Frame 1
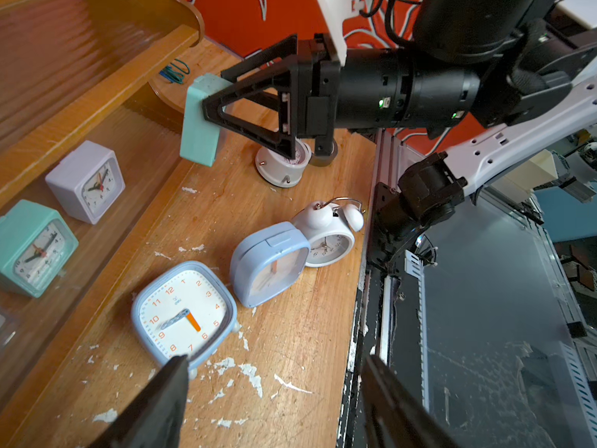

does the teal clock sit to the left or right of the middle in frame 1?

left

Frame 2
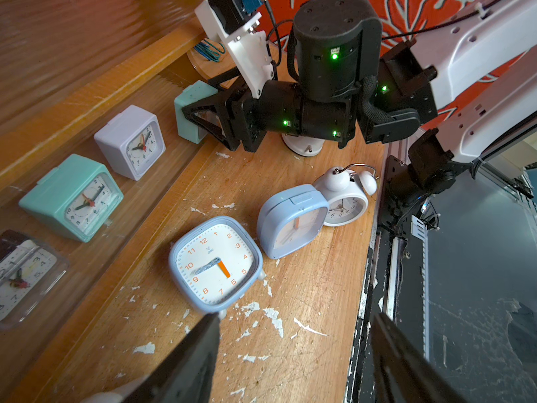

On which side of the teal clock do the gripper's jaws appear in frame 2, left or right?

right

